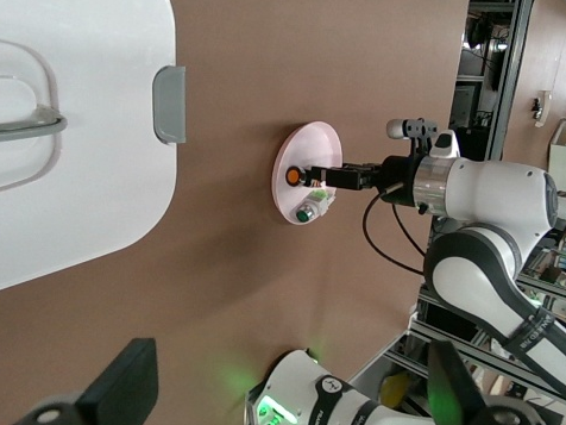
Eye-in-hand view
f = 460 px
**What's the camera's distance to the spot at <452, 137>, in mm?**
It's 596 mm away.

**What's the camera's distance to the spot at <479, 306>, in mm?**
It's 485 mm away.

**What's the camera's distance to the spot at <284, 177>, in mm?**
It's 765 mm away.

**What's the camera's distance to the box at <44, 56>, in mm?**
It's 311 mm away.

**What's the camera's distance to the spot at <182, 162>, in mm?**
It's 610 mm away.

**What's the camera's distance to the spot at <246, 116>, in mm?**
It's 674 mm away.

